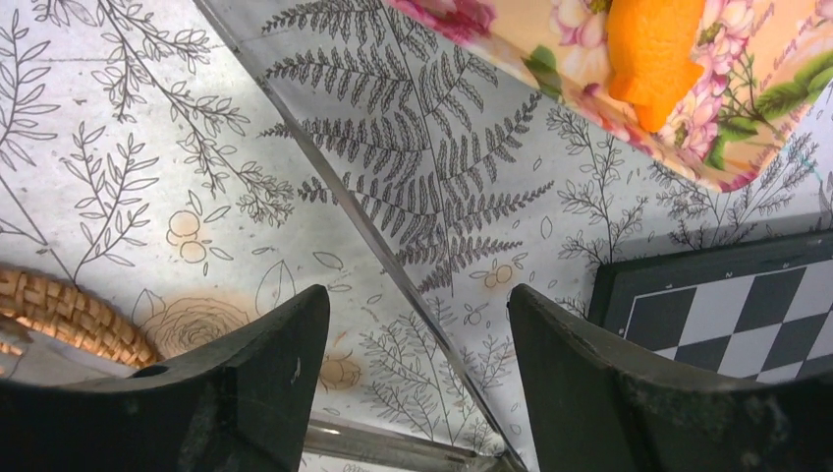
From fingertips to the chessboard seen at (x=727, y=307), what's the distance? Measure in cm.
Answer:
16.7 cm.
